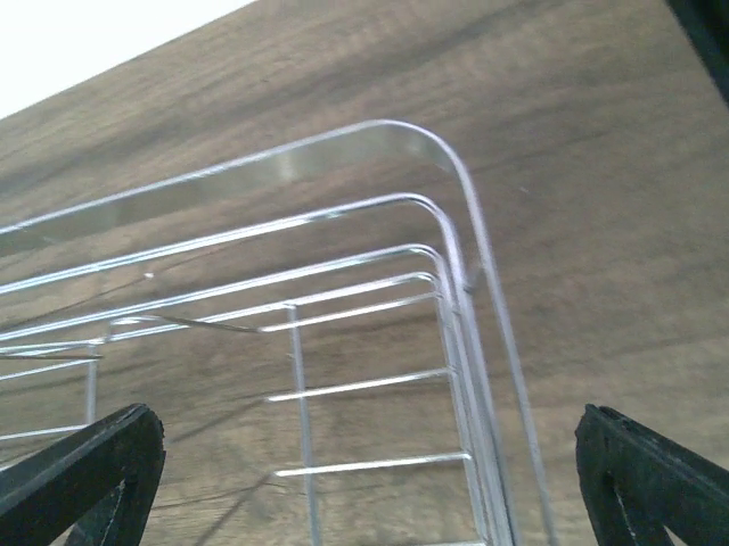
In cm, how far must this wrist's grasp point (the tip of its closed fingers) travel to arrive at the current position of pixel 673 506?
5.4

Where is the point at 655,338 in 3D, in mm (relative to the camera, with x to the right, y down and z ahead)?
(119, 26, 178)

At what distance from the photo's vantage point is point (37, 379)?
0.261m

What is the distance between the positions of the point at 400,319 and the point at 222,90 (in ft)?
0.610

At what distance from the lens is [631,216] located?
0.192 m

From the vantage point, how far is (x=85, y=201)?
0.287 m

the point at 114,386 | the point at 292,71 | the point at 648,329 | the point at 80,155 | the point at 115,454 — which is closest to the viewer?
the point at 115,454

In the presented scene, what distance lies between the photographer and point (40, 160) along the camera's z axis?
0.310m

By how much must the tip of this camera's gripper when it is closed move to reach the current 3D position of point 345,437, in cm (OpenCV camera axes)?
(-0.9, 4.1, 10.8)

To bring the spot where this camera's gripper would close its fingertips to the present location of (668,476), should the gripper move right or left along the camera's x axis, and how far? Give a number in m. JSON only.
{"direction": "right", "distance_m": 0.045}

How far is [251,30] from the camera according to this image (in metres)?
0.284

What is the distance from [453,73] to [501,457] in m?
0.190

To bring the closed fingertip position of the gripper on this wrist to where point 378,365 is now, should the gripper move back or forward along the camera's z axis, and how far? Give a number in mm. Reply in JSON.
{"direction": "forward", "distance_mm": 112}

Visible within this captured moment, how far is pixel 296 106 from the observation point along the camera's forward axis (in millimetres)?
259

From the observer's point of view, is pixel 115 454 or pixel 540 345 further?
pixel 540 345

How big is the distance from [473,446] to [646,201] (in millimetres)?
130

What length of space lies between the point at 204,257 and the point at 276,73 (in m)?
0.120

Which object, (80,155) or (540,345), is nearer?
(540,345)

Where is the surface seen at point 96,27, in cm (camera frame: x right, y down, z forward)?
(-17.3, -16.0, 28.6)

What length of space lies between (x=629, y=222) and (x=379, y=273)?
113mm

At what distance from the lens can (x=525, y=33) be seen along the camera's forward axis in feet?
0.751

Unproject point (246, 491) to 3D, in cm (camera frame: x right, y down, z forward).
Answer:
(-5.5, 10.4, 20.9)

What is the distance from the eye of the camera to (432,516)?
0.185 meters

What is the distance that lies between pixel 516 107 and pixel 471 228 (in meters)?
0.067

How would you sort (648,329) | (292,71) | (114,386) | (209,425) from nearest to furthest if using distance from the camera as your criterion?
(648,329) → (209,425) → (114,386) → (292,71)

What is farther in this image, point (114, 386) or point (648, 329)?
point (114, 386)

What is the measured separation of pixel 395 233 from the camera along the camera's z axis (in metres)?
0.221
